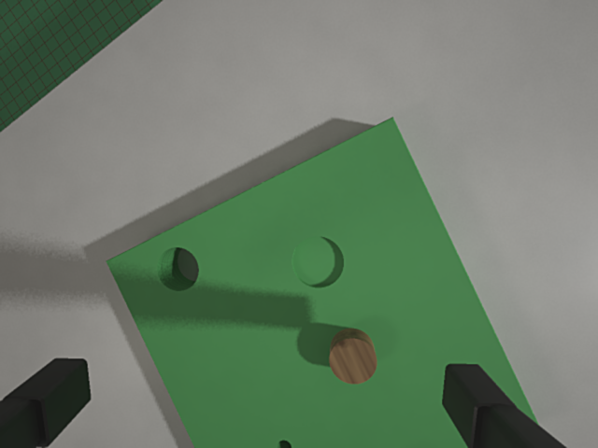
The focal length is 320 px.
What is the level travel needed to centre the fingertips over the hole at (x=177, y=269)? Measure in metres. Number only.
0.059
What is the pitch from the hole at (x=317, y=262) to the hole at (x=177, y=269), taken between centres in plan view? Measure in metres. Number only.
0.067
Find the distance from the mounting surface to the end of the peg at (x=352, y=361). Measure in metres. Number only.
0.011
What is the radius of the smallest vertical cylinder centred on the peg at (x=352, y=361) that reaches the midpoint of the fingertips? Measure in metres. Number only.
0.030
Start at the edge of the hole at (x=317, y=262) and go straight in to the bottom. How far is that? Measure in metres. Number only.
0.003
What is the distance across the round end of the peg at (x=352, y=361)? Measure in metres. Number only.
0.020
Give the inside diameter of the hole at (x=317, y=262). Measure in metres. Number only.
0.023
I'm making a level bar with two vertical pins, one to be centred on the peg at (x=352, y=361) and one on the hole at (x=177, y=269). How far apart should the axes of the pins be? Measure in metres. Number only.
0.089
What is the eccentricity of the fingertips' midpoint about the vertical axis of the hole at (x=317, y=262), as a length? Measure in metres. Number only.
0.032
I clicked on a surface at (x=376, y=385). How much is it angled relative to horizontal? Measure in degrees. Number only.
0
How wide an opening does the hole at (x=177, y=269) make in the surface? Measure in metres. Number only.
0.021
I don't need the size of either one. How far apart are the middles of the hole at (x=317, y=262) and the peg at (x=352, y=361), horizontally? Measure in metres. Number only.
0.042
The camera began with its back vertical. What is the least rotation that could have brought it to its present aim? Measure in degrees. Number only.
82
